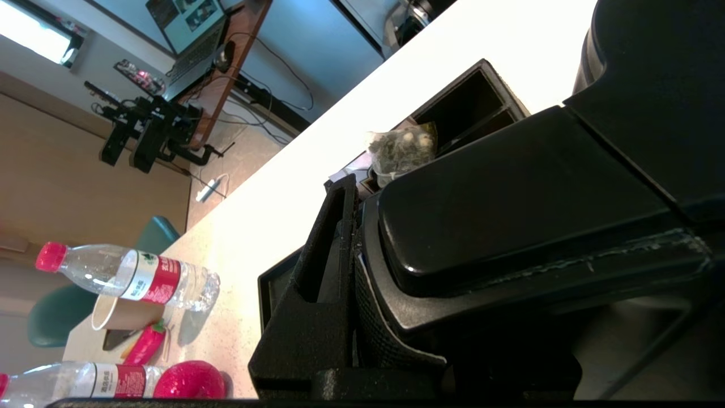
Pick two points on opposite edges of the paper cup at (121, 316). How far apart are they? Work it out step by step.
Real span ~ 9.7 cm
Edge pixels: (93, 311), (155, 322)
Apparent span = sqrt((155 - 93)**2 + (322 - 311)**2) = 63 px
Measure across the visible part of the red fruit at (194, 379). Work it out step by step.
Real span ~ 6.9 cm
Edge pixels: (159, 379), (223, 379)
Apparent span = 223 - 159 = 64 px
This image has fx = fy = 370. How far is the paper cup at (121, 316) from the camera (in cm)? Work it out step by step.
Depth = focal length * real span / apparent span = 370 * 9.7 / 63 = 57.0 cm
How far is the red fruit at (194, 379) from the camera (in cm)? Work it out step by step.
Depth = focal length * real span / apparent span = 370 * 6.9 / 64 = 39.9 cm
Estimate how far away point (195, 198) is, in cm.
287.8
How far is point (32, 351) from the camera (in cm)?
159.1
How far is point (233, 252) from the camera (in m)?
0.555
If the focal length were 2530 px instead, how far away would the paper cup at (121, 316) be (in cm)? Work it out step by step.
Depth = focal length * real span / apparent span = 2530 * 9.7 / 63 = 389.5 cm
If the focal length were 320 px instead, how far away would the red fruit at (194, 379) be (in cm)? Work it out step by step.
Depth = focal length * real span / apparent span = 320 * 6.9 / 64 = 34.5 cm
